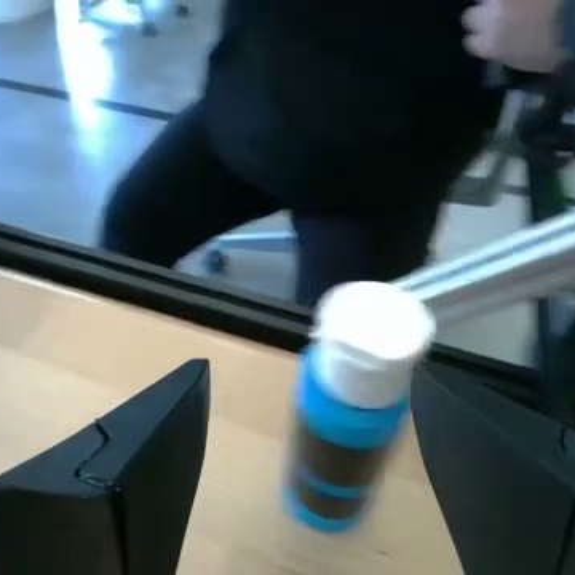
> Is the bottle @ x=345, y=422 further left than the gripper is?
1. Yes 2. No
2
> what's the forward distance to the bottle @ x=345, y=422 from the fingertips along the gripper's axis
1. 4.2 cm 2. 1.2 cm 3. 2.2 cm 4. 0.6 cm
3
